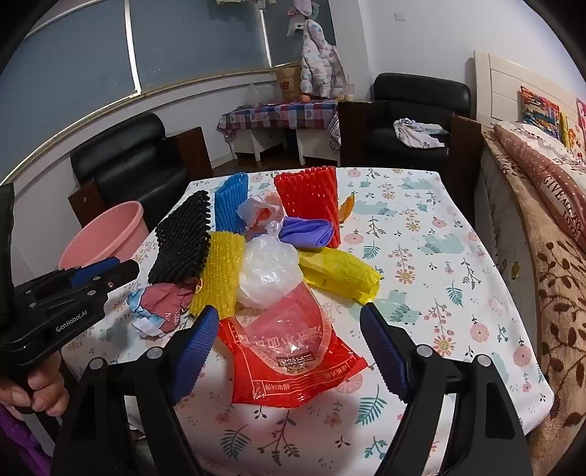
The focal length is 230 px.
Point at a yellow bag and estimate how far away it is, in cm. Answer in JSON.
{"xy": [336, 271], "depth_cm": 19.7}
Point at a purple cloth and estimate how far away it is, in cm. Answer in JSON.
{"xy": [297, 232], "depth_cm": 22.5}
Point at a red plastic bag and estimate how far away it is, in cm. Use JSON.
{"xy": [289, 354], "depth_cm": 16.1}
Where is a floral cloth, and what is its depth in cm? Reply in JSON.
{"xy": [442, 288], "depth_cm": 19.5}
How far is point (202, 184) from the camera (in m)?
0.455
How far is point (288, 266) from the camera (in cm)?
18.5
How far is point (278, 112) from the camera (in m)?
1.603
